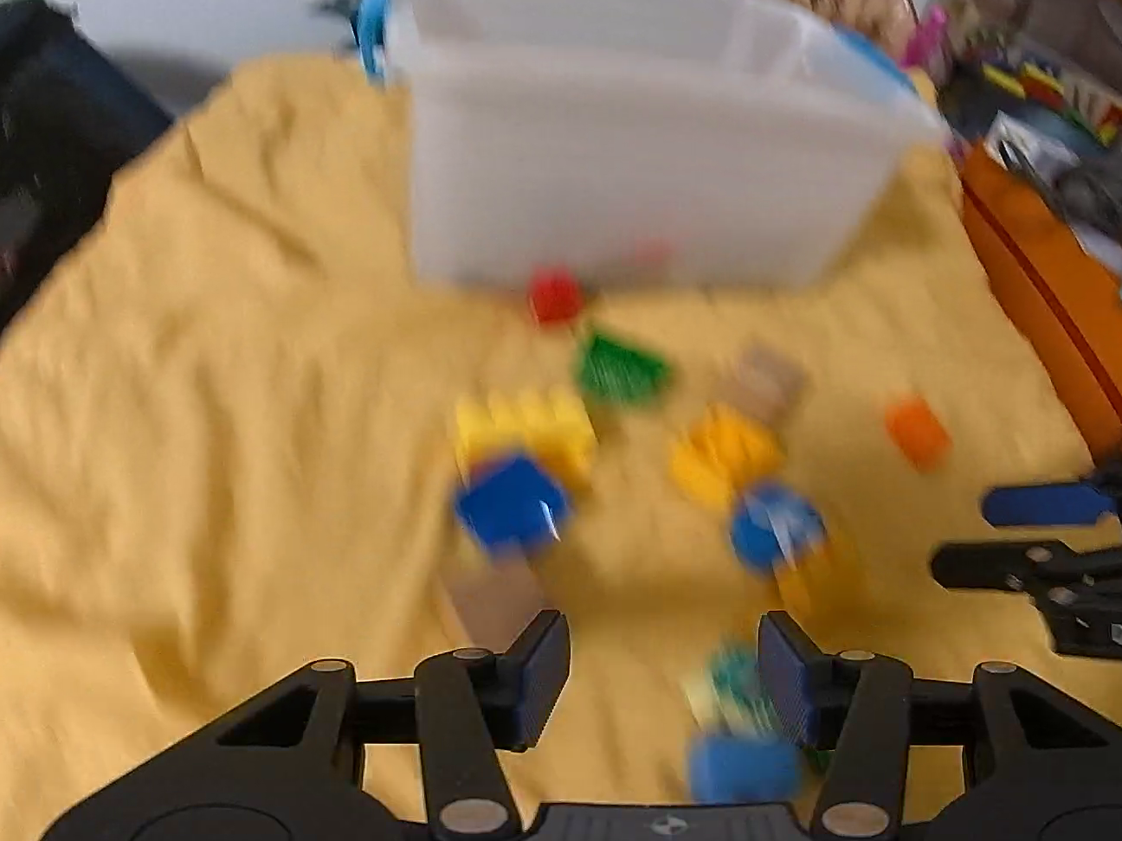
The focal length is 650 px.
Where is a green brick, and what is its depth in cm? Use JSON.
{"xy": [621, 368], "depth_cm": 27.2}
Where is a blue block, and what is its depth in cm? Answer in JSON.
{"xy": [512, 510], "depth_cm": 22.3}
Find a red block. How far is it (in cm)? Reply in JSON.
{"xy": [556, 296], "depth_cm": 29.1}
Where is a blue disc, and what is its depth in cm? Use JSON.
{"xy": [777, 528], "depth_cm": 25.1}
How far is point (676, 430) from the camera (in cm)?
28.0
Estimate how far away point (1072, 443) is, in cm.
35.0
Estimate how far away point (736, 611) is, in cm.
23.5
